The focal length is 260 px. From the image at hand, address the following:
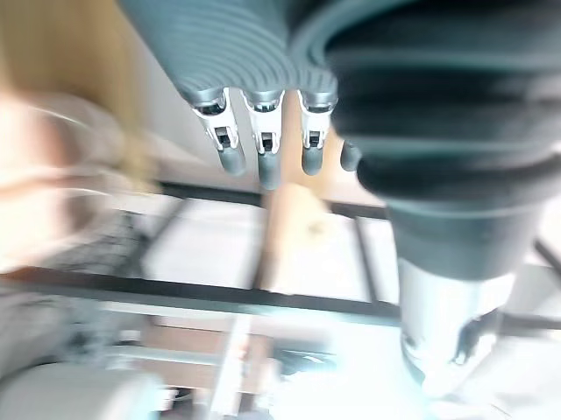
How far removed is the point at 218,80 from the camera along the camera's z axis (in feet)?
0.220

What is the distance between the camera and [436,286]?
0.077m

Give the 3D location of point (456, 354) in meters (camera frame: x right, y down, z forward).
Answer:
(0.072, 0.059, 0.113)

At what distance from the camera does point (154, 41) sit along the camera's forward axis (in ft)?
0.183

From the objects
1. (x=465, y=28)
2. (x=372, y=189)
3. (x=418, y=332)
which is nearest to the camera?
(x=465, y=28)

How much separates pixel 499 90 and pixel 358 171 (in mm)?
28

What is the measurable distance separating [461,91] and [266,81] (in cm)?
3.9

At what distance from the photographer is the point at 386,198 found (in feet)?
0.179

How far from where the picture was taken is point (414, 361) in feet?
0.414

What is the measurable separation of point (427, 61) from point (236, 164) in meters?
0.127

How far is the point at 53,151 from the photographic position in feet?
1.092

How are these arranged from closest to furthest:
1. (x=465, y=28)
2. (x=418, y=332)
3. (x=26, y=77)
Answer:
(x=465, y=28) → (x=418, y=332) → (x=26, y=77)

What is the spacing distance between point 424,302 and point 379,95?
71mm

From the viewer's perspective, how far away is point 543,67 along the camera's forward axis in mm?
39

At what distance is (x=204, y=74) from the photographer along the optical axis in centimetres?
6.3

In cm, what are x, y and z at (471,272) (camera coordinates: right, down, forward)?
(4.5, 1.3, 6.4)

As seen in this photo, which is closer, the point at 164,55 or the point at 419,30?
the point at 419,30

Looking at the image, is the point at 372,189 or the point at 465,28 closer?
the point at 465,28

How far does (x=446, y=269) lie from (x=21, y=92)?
438mm

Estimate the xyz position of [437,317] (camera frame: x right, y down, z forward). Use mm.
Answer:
(52, 34, 91)

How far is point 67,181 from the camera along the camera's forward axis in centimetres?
36.3

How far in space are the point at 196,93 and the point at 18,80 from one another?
381 mm

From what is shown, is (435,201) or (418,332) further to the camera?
(418,332)
